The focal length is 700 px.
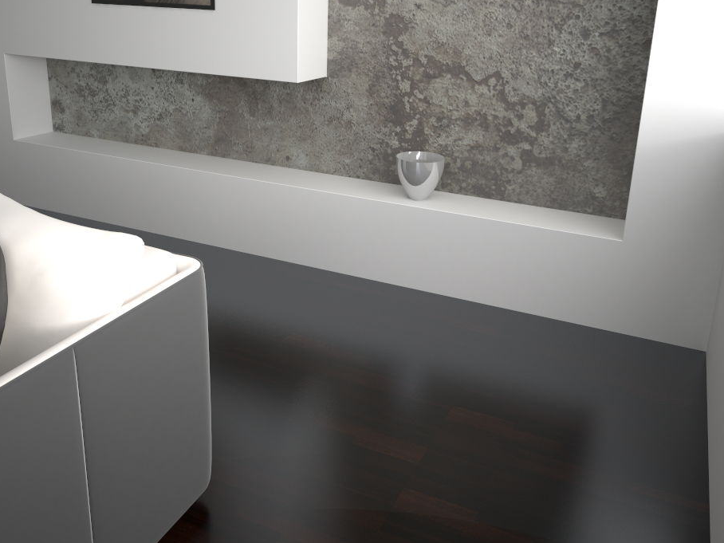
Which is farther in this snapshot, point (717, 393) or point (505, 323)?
point (505, 323)

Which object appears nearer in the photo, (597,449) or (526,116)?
(597,449)

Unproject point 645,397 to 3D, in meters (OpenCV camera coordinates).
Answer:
(0.96, 0.42, 2.43)

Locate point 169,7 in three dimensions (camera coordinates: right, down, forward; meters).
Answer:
(-0.91, -1.25, 3.21)

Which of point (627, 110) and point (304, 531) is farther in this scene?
point (627, 110)

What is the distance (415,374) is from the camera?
2.52m

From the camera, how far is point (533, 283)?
9.63 ft

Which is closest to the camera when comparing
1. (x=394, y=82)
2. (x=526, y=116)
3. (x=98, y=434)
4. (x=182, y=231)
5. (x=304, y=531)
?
(x=98, y=434)

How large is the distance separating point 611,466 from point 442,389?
582 millimetres

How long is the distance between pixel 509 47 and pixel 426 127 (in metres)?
0.52

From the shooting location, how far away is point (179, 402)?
1657mm

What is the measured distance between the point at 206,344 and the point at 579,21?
2008mm

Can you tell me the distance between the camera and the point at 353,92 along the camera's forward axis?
328 cm

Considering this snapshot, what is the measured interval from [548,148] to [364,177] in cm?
90

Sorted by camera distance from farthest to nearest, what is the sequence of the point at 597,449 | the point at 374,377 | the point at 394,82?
the point at 394,82 > the point at 374,377 > the point at 597,449

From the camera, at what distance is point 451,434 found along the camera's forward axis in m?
2.20

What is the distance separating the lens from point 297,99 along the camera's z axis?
3.41m

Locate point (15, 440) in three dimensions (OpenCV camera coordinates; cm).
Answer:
(-58, 28, 121)

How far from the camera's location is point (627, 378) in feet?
8.33

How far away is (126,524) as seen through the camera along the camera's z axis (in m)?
1.56

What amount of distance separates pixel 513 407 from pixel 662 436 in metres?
0.45

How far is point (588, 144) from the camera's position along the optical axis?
2911mm

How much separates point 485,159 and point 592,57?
630 millimetres
